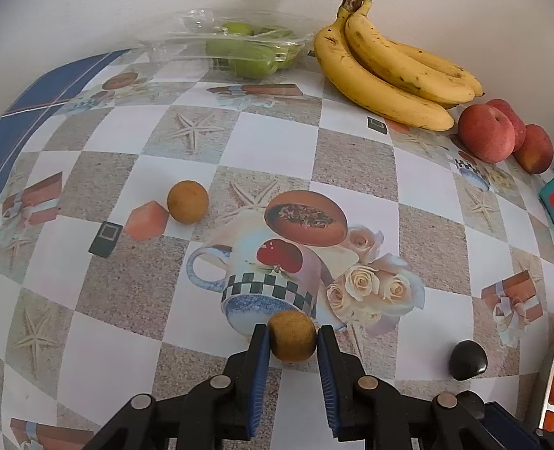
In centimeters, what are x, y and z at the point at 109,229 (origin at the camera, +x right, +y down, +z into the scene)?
(-11.2, -0.1, 15.0)

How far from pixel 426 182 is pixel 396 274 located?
0.094 m

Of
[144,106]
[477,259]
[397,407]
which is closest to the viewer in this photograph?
[397,407]

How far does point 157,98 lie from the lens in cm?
22.0

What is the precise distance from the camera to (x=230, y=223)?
0.160 meters

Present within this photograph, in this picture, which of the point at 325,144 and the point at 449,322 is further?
the point at 325,144

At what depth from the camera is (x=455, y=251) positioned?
6.47 inches

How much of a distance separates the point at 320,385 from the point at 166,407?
83mm

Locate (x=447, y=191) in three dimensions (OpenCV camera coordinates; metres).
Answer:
(0.147, -0.034, 0.193)

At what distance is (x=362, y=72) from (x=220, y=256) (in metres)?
0.215

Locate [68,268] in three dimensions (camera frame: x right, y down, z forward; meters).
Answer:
(-0.140, 0.022, 0.134)

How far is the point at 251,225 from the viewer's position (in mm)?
160

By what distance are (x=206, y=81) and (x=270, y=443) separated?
30.8 cm

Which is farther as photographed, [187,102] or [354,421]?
[187,102]

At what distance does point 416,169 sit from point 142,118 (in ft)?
0.793

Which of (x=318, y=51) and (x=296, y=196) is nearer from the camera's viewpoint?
(x=296, y=196)

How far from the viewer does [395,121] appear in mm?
236

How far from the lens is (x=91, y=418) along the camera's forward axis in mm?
90

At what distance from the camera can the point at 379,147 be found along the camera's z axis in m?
0.206

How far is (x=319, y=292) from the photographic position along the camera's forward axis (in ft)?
0.466

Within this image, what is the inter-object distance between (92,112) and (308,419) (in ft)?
1.056

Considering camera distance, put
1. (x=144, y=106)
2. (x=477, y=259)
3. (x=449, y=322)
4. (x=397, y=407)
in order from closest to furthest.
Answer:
(x=397, y=407), (x=449, y=322), (x=477, y=259), (x=144, y=106)

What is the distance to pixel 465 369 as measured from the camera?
0.107m
